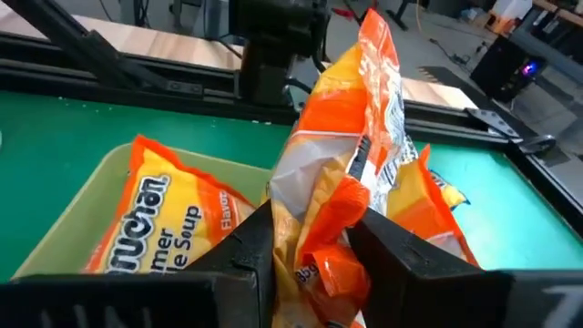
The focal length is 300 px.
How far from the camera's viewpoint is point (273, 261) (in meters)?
0.078

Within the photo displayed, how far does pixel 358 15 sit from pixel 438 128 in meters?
3.464

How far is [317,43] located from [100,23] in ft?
1.019

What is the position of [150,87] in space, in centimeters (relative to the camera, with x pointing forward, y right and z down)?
(28.7, -13.5, -7.2)

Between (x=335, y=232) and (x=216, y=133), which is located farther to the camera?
(x=216, y=133)

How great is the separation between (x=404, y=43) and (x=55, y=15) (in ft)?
11.444

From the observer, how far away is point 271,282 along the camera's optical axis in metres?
0.077

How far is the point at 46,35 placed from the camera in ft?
0.789

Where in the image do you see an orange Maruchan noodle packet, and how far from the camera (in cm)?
(364, 119), 9.3 cm

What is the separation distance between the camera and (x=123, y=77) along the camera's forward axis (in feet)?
0.905

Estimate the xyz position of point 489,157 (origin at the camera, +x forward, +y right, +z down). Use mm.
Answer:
(402, 274, -6)

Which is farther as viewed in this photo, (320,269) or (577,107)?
(577,107)

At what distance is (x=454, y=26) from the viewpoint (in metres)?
4.242

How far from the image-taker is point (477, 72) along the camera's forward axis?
287.4 cm

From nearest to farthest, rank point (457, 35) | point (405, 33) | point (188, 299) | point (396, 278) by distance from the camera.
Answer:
point (188, 299) < point (396, 278) < point (405, 33) < point (457, 35)

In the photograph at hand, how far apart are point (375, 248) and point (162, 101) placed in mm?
276

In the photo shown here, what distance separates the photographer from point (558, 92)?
2.550 meters

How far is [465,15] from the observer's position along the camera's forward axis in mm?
4330
